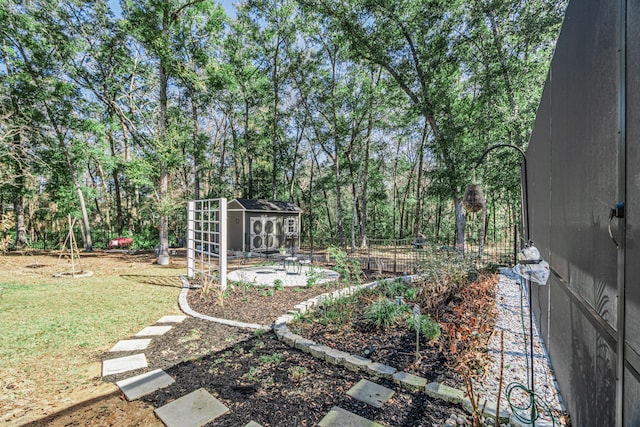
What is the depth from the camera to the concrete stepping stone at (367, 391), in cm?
207.4
